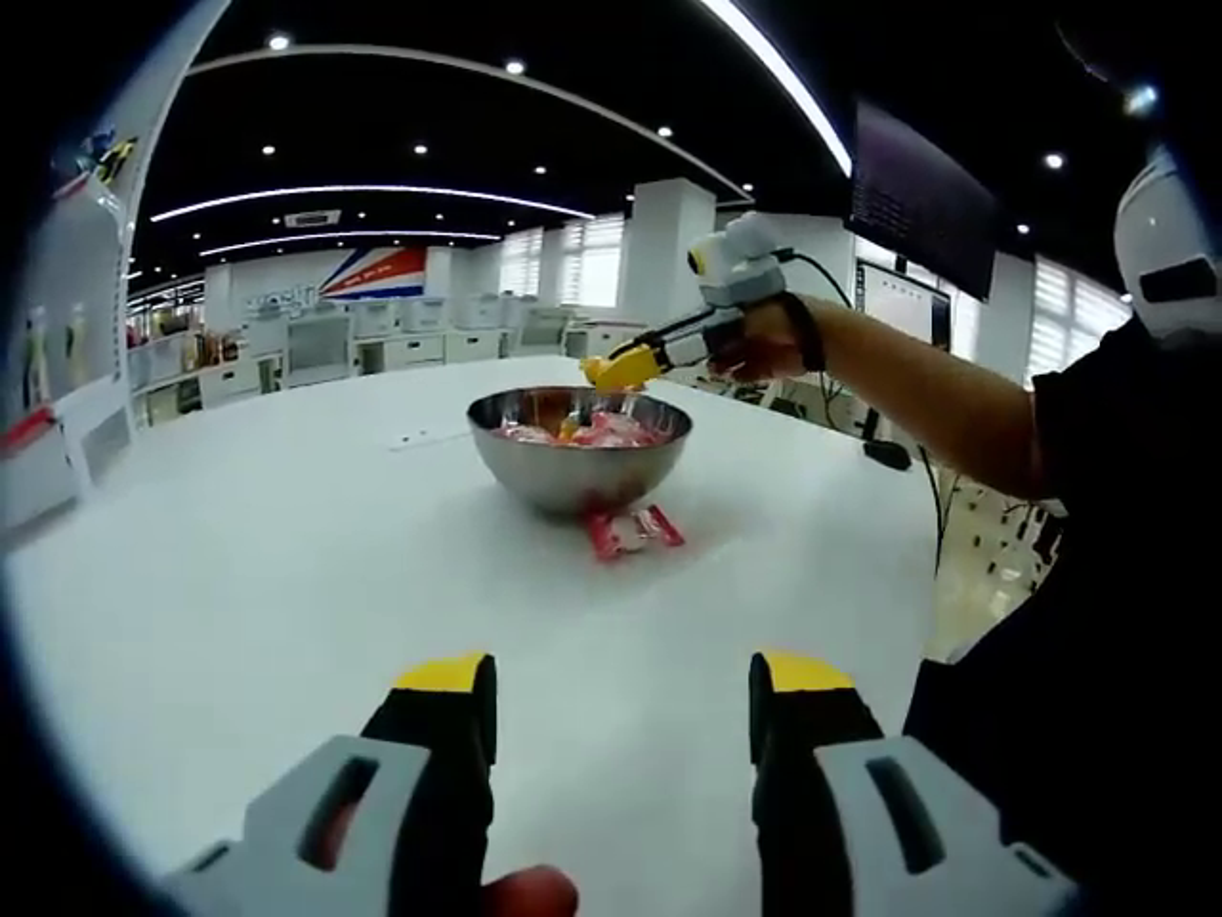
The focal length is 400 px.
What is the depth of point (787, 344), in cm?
32.0
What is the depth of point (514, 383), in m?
0.881
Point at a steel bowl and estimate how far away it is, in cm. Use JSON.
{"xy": [579, 469], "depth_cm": 27.7}
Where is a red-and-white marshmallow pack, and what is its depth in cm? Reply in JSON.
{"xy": [636, 533], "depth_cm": 31.0}
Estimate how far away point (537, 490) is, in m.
0.297
